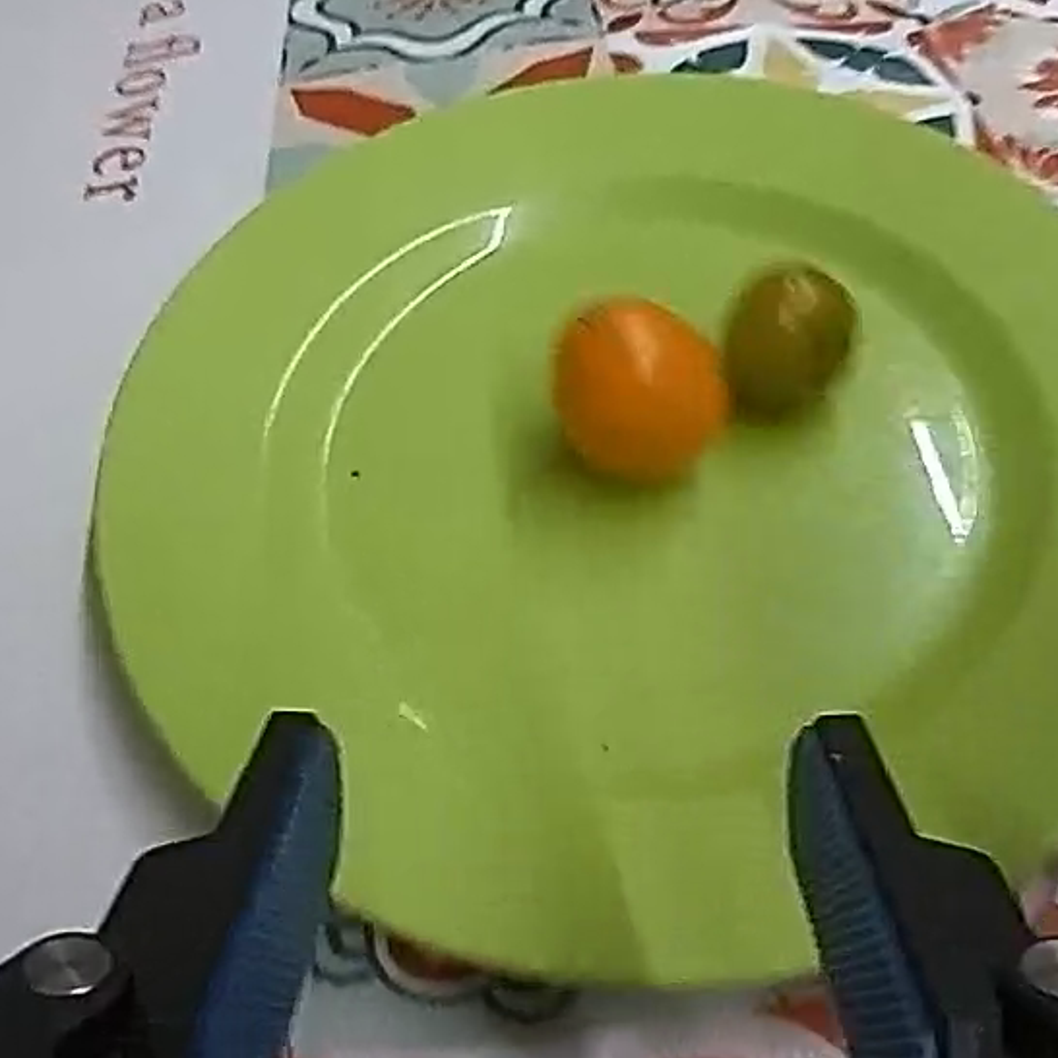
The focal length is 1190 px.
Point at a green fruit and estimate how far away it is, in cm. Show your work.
Position in the image: (787, 326)
Endpoints: (737, 404), (830, 278)
Apparent span = sqrt((830 - 737)**2 + (404 - 278)**2) = 157 px
True span ~ 3.2 cm
Distance = focal length * true span / apparent span = 1190 * 3.2 / 157 = 24.3 cm
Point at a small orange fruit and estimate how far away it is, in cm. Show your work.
Position in the image: (636, 378)
Endpoints: (640, 301), (640, 483)
Apparent span = 483 - 301 = 182 px
True span ~ 3.4 cm
Distance = focal length * true span / apparent span = 1190 * 3.4 / 182 = 22.2 cm
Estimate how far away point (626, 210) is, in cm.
27.9
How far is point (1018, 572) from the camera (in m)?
0.209
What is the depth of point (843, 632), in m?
0.208
